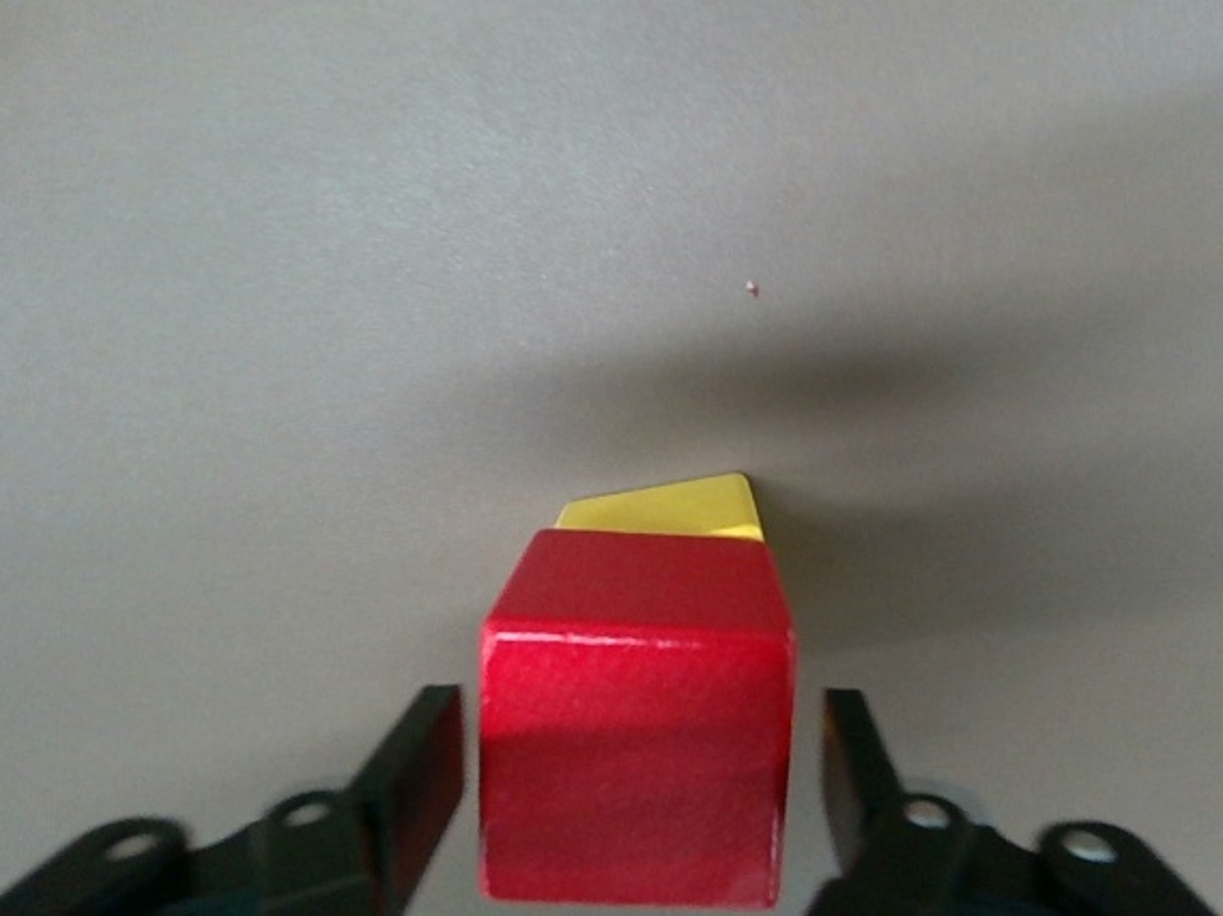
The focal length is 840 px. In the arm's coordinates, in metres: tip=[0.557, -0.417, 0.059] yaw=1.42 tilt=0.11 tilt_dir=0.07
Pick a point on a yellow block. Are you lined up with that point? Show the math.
Yellow block: at (663, 508)
Spot straight below the gripper: (642, 724)
Offset right in the image ≈ 0.004 m
Offset up in the image ≈ 0.028 m
Image right, in the arm's axes = (cos(yaw), sin(yaw)) = (cos(1.42), sin(1.42)) = (0.150, 0.989)
Image up, in the arm's axes = (-sin(yaw), cos(yaw)) = (-0.989, 0.150)
Move = offset right × image right + offset up × image up = 0.004 × (0.150, 0.989) + 0.028 × (-0.989, 0.150) = (-0.027, 0.008) m
New position = tip + move = (0.557, -0.417) + (-0.027, 0.008) = (0.530, -0.409) m
Distance to move = √((-0.027)² + 0.008²) = 0.028 m
Lined up (within 0.02 m)? 0.028 ≥ 0.02, so no
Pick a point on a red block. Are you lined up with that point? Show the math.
Red block: at (635, 745)
Spot straight below the gripper: (642, 724)
Offset right in the image ≈ 0.001 m
Offset up in the image ≈ 0.016 m, ignoring height (the point only appears below the landing spot because of the viewpoint)
Image right, in the arm's axes = (cos(yaw), sin(yaw)) = (cos(1.42), sin(1.42)) = (0.150, 0.989)
Image up, in the arm's axes = (-sin(yaw), cos(yaw)) = (-0.989, 0.150)
Move = offset right × image right + offset up × image up = 0.001 × (0.150, 0.989) + 0.016 × (-0.989, 0.150) = (-0.016, 0.003) m
New position = tip + move = (0.557, -0.417) + (-0.016, 0.003) = (0.541, -0.414) m
Distance to move = √((-0.016)² + 0.003²) = 0.016 m
Lined up (within 0.02 m)? 0.016 < 0.02, so yes
